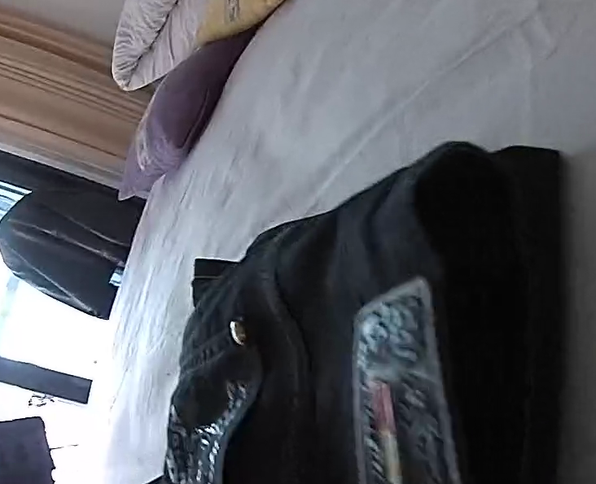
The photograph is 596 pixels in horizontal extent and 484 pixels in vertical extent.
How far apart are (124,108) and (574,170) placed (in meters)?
2.411

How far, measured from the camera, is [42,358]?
2257 millimetres

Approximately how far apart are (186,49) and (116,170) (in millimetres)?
914

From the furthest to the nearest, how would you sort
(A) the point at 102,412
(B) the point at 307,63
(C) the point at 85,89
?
(C) the point at 85,89, (A) the point at 102,412, (B) the point at 307,63

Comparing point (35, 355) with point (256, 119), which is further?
point (35, 355)

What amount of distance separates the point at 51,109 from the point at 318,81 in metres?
2.147

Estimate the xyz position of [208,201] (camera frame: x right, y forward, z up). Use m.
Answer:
(-0.111, 0.619, 0.053)

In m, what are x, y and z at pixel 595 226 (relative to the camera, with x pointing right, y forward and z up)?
(0.089, 0.135, 0.009)

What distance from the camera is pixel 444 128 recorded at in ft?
0.736

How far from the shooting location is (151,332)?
25.88 inches

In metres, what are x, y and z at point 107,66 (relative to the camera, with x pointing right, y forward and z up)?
(-0.978, 2.326, 0.928)

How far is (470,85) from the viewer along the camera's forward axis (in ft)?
0.719

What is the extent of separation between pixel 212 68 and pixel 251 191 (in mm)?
644

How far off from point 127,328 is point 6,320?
183.3cm

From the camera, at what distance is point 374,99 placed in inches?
11.91

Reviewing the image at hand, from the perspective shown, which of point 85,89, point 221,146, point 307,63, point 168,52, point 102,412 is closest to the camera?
point 307,63

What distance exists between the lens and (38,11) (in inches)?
84.71

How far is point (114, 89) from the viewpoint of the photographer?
2.268 meters

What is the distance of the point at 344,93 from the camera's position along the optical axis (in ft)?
1.164

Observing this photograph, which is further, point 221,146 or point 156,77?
point 156,77

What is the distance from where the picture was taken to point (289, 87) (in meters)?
0.507

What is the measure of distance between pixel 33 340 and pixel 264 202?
2.345 metres

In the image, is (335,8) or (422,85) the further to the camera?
(335,8)
